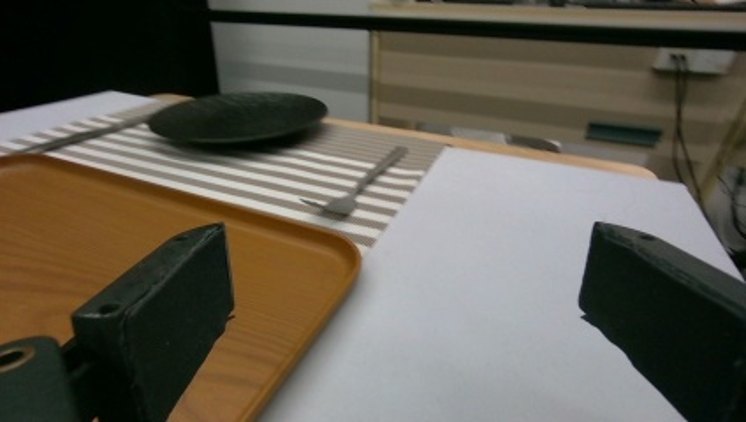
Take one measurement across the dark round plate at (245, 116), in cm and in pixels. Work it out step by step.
Actual span ≈ 20.1 cm
Edge pixels: (148, 122), (326, 113)
Apparent span = sqrt((326 - 148)^2 + (122 - 113)^2) = 178 px
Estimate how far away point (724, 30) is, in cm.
83.1
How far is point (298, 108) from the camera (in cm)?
50.2
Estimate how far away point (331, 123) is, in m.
0.503
